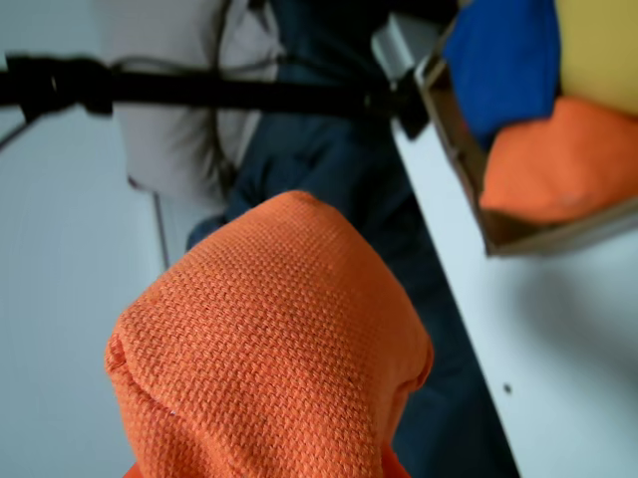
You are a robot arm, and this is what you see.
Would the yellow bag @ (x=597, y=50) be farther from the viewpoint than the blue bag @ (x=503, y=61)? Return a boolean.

false

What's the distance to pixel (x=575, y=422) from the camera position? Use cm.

about 25.6 cm

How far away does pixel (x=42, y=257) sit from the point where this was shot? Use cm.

about 81.5 cm

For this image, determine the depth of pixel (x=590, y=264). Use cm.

about 23.3 cm

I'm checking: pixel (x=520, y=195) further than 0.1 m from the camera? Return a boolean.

true

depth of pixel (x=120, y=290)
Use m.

about 0.855 m

